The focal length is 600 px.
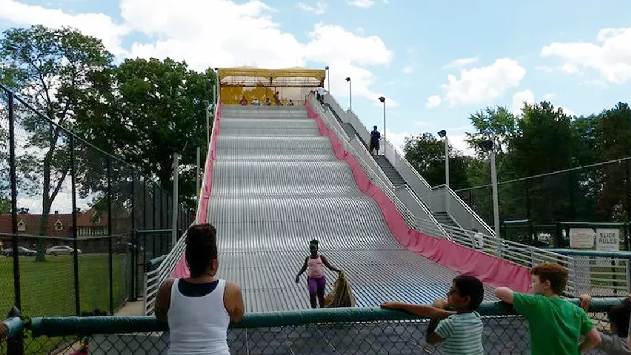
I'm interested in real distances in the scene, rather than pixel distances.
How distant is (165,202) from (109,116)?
80.8ft

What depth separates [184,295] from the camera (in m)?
2.88

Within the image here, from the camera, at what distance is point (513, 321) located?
6.95 metres

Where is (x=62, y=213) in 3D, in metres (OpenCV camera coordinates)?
(-3.58, 0.51, 8.49)

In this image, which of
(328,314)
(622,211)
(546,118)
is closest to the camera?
(328,314)

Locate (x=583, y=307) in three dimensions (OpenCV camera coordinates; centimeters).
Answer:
(160, 78, 361)

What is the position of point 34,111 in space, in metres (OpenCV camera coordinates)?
(-3.27, -0.77, 6.99)

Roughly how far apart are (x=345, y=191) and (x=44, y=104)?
25.3m

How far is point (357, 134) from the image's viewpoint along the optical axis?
3603 centimetres

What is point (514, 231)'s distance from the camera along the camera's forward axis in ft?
61.4

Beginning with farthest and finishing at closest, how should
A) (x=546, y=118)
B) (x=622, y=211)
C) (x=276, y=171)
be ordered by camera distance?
(x=546, y=118)
(x=276, y=171)
(x=622, y=211)

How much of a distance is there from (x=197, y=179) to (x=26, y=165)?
16.5m

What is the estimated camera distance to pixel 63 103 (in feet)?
131

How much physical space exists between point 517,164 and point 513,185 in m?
33.9

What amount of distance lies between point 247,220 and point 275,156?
8712 mm

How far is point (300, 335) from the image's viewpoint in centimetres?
792

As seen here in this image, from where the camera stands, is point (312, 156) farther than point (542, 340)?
Yes

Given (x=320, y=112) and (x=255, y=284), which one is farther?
(x=320, y=112)

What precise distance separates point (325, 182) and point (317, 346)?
1597 cm

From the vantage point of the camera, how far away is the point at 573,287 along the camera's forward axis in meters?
9.29

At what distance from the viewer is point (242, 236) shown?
1757cm

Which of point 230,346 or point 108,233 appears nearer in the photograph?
point 230,346

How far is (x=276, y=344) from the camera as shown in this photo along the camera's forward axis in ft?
24.8
